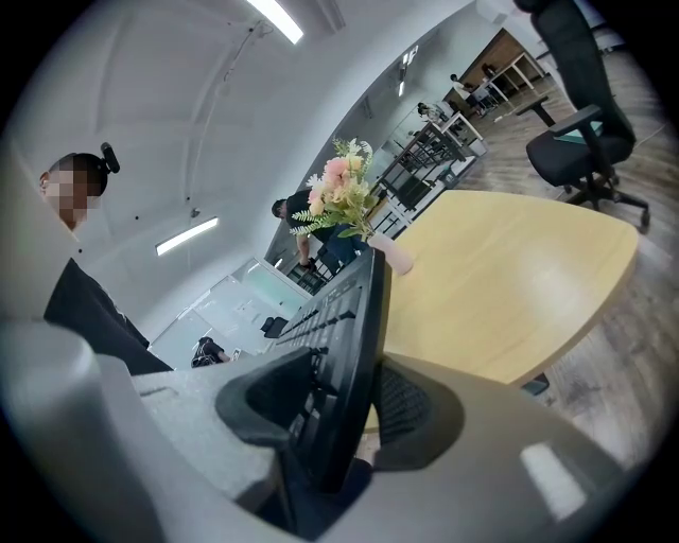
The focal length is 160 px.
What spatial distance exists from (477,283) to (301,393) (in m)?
0.264

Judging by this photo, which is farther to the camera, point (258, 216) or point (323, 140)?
point (258, 216)

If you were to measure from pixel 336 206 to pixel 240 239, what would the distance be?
15.146 feet

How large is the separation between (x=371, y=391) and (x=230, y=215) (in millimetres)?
4325

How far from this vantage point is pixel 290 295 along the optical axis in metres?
3.997

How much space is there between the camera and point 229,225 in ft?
11.029

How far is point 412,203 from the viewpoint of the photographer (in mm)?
3100

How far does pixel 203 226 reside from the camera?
7.119 ft

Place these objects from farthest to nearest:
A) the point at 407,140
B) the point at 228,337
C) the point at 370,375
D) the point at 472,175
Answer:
the point at 407,140 > the point at 228,337 > the point at 472,175 > the point at 370,375

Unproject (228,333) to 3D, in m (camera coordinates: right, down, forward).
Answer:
(-2.179, 1.229, 2.658)

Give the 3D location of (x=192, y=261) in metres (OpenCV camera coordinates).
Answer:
(-3.130, -0.201, 2.697)

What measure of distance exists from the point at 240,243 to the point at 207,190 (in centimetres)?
173.8

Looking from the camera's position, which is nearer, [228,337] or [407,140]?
[228,337]

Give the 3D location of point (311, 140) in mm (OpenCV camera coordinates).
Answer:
(-528, -2419, 2468)

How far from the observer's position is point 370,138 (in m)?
4.334

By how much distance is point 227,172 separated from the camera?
8.320ft

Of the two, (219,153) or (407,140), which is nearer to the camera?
(219,153)

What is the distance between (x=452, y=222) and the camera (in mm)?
358

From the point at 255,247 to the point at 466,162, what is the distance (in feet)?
17.094

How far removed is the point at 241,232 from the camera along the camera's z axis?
153.13 inches

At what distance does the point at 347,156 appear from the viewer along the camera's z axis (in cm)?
27.8

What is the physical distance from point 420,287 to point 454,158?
3716mm

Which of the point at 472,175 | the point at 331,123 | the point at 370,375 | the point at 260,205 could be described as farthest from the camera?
the point at 260,205
